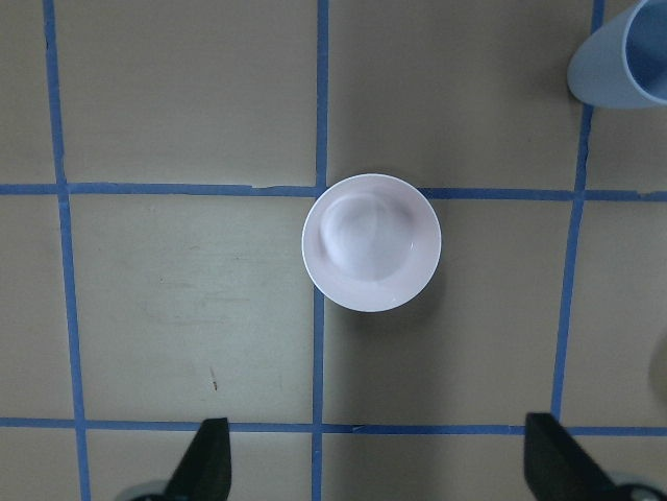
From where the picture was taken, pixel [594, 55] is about 371 mm away.
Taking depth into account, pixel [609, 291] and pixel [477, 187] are 164 mm apart.
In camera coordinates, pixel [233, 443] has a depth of 494 mm.
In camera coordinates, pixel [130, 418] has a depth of 490 mm.
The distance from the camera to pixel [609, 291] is 465 mm.
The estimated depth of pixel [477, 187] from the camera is 445 mm.
